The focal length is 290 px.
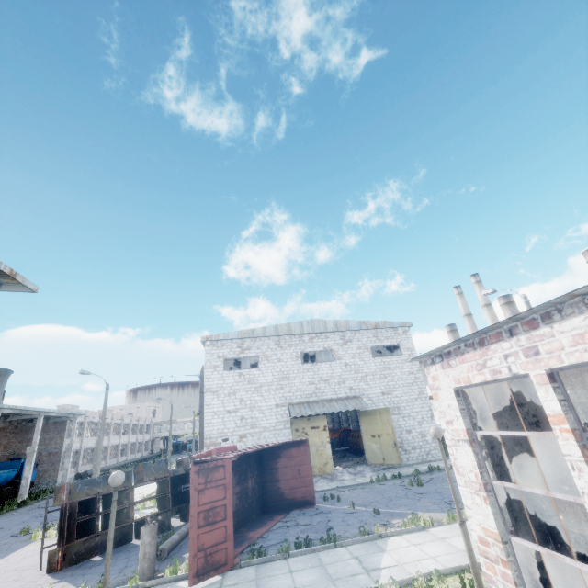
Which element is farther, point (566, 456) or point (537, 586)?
point (537, 586)

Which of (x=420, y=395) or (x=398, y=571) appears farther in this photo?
(x=420, y=395)

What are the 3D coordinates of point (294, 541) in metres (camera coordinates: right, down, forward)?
(0.02, 8.44, 10.02)

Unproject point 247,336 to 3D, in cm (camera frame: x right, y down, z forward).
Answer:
(-392, 361, 2484)

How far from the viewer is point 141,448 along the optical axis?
63469 mm

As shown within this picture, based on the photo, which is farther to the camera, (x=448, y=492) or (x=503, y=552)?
(x=448, y=492)

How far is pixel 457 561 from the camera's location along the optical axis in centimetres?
812

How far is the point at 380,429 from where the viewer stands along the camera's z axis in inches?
881

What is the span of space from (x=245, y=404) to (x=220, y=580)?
46.8 ft

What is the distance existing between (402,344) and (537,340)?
24.2 metres

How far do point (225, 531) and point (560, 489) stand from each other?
29.9 ft

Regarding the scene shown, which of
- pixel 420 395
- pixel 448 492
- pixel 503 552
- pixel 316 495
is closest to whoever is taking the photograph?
pixel 503 552

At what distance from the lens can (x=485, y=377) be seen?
495 centimetres

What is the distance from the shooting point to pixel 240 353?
2448cm

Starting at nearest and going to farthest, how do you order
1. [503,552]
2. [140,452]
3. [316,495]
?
[503,552] < [316,495] < [140,452]

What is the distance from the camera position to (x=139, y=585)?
8.81m

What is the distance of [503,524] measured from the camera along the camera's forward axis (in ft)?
16.0

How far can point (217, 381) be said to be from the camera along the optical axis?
2331 centimetres

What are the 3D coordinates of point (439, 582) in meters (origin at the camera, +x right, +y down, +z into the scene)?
(3.42, 6.78, 6.90)

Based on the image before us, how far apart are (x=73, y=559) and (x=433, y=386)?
47.6 feet

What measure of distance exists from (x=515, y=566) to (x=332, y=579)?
214 inches

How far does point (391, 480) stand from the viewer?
1858cm

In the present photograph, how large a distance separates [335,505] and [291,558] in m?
5.84
